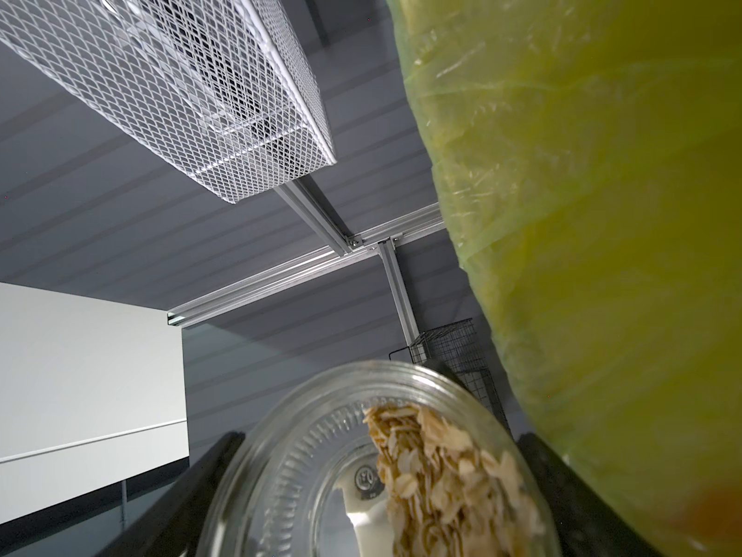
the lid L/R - Left.
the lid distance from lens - 8.6 centimeters.
